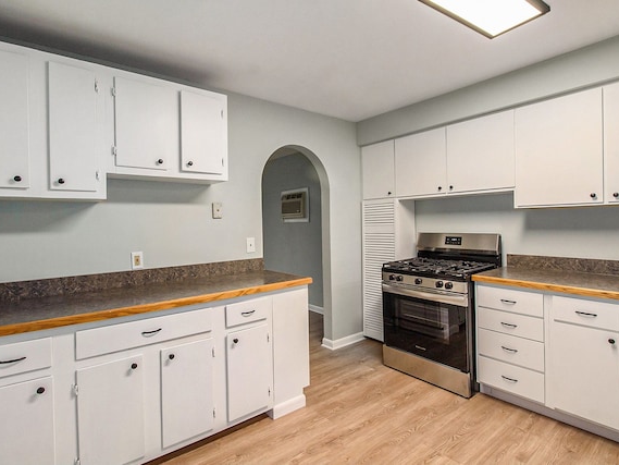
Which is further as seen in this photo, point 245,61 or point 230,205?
point 230,205

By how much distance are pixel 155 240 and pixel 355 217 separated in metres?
2.08

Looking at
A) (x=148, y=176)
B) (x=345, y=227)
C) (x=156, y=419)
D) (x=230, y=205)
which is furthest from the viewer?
(x=345, y=227)

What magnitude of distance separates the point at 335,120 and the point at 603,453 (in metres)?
3.19

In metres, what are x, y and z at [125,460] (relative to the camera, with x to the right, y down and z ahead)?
(-0.93, 1.15, 1.69)

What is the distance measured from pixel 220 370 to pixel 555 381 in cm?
210

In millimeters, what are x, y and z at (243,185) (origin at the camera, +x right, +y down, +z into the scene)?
(-555, -391, 2815)

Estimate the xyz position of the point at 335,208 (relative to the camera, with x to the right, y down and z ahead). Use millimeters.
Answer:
(268, -248, 3508)

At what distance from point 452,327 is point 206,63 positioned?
259 cm

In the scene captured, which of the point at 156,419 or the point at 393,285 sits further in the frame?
the point at 393,285

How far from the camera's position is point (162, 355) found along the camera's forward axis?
1797 millimetres

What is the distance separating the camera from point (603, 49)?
7.05 ft

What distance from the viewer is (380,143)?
11.6 ft

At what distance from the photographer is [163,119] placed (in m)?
2.13

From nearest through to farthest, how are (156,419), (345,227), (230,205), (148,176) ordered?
(156,419), (148,176), (230,205), (345,227)

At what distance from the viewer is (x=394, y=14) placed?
179 cm

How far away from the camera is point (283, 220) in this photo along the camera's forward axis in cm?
536

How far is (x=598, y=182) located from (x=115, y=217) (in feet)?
10.3

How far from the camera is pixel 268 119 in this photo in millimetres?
2971

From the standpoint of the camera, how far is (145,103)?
206cm

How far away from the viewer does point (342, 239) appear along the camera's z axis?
3.56 meters

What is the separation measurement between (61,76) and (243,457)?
7.58 ft

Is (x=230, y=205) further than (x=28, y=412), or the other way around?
(x=230, y=205)
